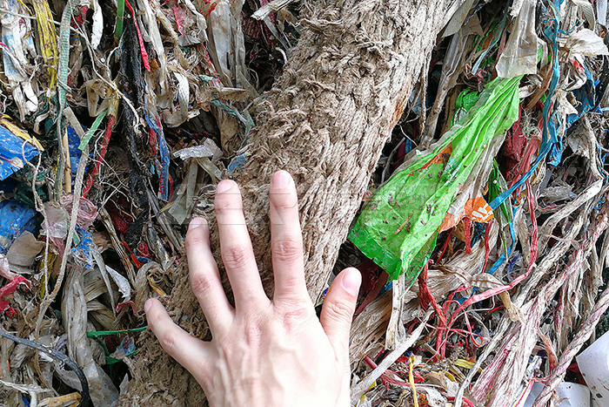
Give the depth of the green plastic bag near <431, 186> relative to the camera.
32 cm

